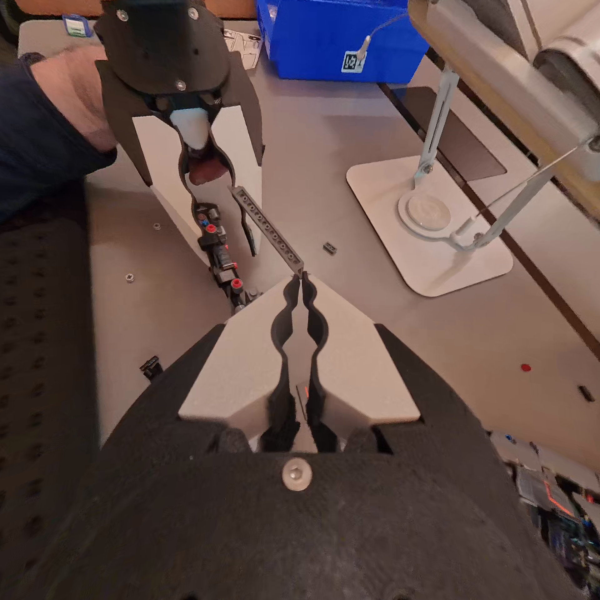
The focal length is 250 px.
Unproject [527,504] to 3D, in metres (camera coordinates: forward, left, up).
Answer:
(0.139, -0.125, -0.113)

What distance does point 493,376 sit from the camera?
26.9 centimetres

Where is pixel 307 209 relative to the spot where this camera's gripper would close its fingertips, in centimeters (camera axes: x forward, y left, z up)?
(18.3, -0.9, 10.5)

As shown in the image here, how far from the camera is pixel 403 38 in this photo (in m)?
0.429

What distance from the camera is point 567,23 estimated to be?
163 millimetres

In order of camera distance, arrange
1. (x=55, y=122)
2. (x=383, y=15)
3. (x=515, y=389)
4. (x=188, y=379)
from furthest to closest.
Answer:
(x=383, y=15)
(x=515, y=389)
(x=55, y=122)
(x=188, y=379)

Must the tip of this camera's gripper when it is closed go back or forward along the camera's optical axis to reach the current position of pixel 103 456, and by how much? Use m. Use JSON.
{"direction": "back", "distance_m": 0.097}

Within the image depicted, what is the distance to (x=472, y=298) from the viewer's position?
1.011 feet

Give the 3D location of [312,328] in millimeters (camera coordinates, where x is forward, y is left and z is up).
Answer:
(110, -5, -13)

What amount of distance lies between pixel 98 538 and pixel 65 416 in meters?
0.215

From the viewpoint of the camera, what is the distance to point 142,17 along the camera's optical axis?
0.494 ft

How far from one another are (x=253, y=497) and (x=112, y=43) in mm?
237

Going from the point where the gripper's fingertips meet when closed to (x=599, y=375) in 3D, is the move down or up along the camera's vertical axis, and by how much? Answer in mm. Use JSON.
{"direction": "down", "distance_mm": 100}

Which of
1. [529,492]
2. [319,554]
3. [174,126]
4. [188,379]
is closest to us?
[319,554]

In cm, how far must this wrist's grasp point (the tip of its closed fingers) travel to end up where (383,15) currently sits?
51.1

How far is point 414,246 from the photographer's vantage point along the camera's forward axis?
1.076 feet

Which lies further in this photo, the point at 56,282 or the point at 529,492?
the point at 56,282

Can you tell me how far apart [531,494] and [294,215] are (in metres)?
0.320

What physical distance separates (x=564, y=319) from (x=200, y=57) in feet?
1.497

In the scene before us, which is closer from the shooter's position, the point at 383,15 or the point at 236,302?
the point at 236,302

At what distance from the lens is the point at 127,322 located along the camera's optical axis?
24.6 cm

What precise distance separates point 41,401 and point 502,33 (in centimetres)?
44.2

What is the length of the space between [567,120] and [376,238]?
7.40 inches

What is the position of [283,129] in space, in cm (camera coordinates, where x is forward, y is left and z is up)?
(39.9, 2.6, 27.0)

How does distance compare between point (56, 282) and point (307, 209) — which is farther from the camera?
point (307, 209)

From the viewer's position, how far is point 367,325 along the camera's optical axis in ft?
0.311

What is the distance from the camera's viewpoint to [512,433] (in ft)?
0.810
